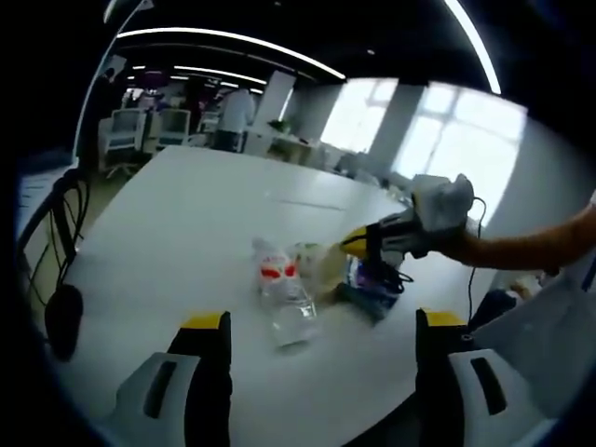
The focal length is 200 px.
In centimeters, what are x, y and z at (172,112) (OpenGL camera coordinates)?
(-174.1, 141.4, -158.0)

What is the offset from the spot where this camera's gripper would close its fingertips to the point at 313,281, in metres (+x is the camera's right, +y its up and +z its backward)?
(-0.003, -0.019, -0.134)

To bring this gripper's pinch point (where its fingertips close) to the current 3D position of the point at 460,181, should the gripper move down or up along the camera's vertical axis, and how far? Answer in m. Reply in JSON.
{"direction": "up", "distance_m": 0.104}

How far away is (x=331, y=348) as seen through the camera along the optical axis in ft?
0.734

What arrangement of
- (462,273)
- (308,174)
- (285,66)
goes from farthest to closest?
(285,66), (308,174), (462,273)

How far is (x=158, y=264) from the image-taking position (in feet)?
0.726

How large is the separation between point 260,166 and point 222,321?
894 mm

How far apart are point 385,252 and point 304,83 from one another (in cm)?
639.9

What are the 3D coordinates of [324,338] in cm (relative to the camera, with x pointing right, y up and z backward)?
(1.0, -14.5, -23.5)

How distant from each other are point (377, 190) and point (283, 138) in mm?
2306

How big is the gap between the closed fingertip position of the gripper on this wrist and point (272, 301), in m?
0.120

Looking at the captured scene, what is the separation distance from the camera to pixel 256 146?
288.4cm

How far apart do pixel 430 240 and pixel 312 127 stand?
5405mm

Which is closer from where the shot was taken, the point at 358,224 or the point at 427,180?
the point at 427,180

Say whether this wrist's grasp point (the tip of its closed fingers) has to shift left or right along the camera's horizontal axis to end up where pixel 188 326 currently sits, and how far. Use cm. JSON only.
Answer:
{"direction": "left", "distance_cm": 6.4}

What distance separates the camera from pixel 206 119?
2.546m

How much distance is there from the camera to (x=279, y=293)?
22.6 cm

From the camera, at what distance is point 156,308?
0.547 feet

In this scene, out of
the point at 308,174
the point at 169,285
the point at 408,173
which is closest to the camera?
the point at 169,285

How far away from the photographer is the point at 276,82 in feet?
14.308

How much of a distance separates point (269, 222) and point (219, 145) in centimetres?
260.3

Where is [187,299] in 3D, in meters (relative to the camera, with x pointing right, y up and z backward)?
(-0.167, -0.090, -0.203)

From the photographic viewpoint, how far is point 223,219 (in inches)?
15.48

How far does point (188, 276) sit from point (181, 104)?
3087 mm

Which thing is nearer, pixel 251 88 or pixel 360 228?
pixel 360 228

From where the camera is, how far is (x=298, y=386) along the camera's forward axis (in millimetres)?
164

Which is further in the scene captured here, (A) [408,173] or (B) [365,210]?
(A) [408,173]
